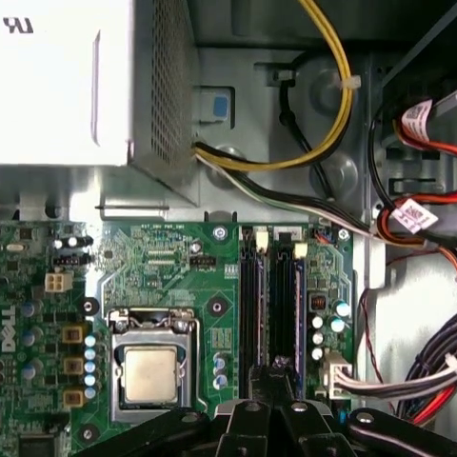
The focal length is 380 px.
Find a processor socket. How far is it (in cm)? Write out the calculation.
Location: (152, 374)
Opposite edges: (149, 346), (149, 403)
Size in the image = 403 - 346 = 57 px
Real size ≈ 3.3 cm
Distance = focal length · real size / size in the image = 380 · 3.3 / 57 = 22.0 cm
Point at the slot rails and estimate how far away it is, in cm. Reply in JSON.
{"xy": [282, 296], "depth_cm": 21.4}
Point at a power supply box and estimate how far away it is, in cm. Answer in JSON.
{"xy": [38, 86], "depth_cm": 7.9}
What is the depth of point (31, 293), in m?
0.21
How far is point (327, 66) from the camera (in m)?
0.24
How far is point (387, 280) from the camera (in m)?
0.24
